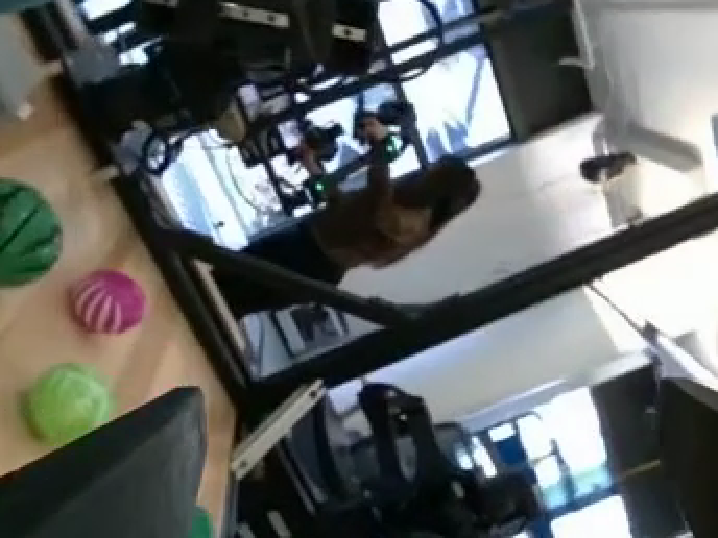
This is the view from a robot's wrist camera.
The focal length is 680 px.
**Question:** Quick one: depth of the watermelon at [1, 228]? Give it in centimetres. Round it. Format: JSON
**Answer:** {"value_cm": 37}

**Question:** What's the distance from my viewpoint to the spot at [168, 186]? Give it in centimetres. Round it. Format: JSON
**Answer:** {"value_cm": 77}

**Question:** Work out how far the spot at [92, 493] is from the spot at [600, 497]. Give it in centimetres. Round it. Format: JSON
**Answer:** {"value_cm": 454}

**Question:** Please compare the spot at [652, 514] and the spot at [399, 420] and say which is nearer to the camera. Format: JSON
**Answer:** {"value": "spot at [399, 420]"}

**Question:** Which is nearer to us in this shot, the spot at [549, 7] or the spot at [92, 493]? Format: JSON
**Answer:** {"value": "spot at [92, 493]"}

